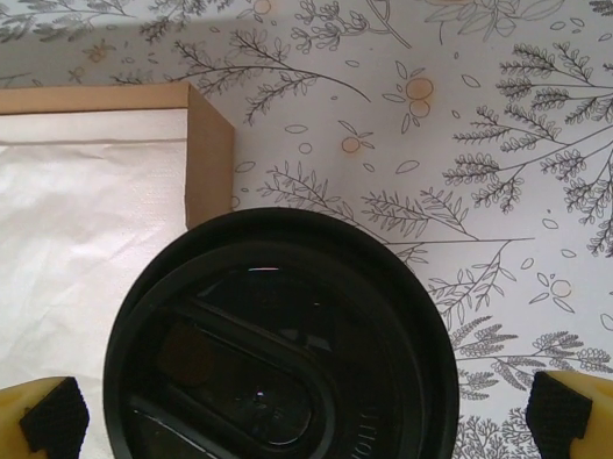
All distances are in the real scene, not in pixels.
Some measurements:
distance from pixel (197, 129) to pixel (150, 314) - 105 millimeters
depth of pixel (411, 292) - 102 millimeters
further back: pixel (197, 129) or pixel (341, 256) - pixel (197, 129)
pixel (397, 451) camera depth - 94 millimeters
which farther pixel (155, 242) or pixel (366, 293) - pixel (155, 242)
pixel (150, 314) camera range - 102 millimeters
